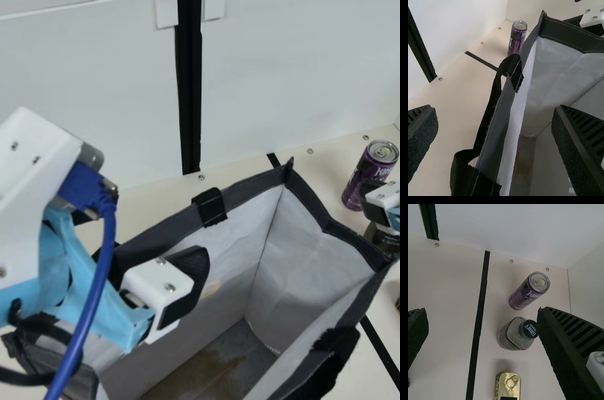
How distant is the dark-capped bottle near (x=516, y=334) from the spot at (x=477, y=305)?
18.4 cm
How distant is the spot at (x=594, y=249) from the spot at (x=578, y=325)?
52.6 cm
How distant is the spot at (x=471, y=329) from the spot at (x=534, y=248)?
33.0 cm
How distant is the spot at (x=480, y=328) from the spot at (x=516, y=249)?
28.9 cm
